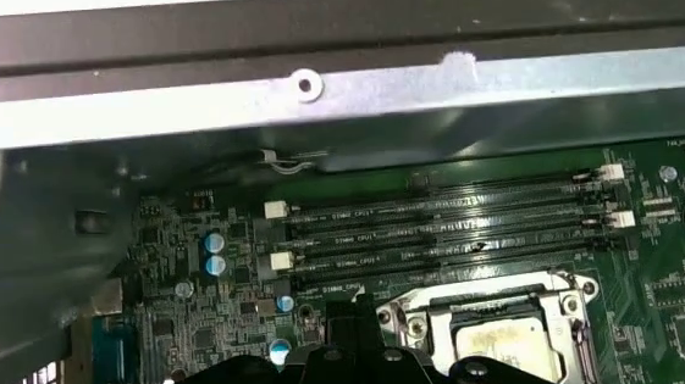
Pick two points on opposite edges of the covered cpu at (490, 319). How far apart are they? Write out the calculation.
Real size ~ 8.9 cm
Edge pixels: (384, 302), (589, 335)
Apparent size = sqrt((589 - 384)**2 + (335 - 302)**2) = 208 px
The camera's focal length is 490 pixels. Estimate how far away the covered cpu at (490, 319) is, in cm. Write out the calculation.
Depth = focal length * real size / apparent size = 490 * 8.9 / 208 = 21.0 cm
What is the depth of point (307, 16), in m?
0.07
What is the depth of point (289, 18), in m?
0.07
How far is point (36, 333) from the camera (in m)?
0.14
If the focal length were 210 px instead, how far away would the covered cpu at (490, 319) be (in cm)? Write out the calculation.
Depth = focal length * real size / apparent size = 210 * 8.9 / 208 = 9.0 cm
